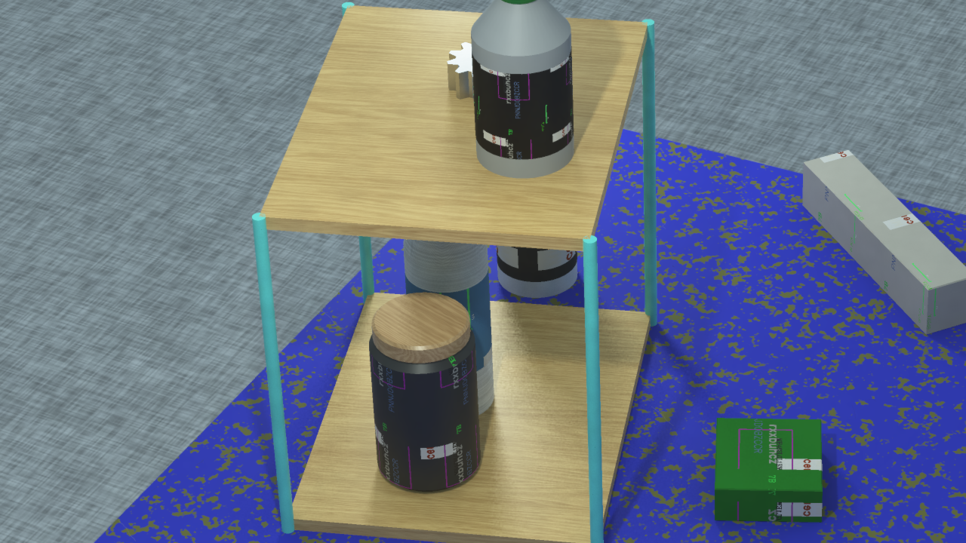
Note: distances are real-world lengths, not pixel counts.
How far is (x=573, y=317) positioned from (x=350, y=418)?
0.20 m

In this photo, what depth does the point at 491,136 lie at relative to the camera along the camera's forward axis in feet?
6.94

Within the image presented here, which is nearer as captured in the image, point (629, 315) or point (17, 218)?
point (629, 315)

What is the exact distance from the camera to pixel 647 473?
228.5cm

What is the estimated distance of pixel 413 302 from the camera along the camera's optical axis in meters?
2.23

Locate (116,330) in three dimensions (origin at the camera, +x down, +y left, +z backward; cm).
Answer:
(7.1, 43.8, -381.2)

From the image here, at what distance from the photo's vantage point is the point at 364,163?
214.7 cm

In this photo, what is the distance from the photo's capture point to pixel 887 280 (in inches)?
96.42

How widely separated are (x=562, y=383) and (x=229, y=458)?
0.25 meters

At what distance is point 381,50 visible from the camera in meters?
2.27

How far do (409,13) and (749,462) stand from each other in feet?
1.33

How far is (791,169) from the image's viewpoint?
13.272ft

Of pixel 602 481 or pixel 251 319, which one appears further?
pixel 251 319

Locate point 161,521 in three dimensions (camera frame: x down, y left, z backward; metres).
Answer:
(0.177, 0.228, -2.262)

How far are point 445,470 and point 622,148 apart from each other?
1.591 feet

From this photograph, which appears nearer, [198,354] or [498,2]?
[498,2]

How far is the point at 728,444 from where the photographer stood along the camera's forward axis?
226.2 centimetres
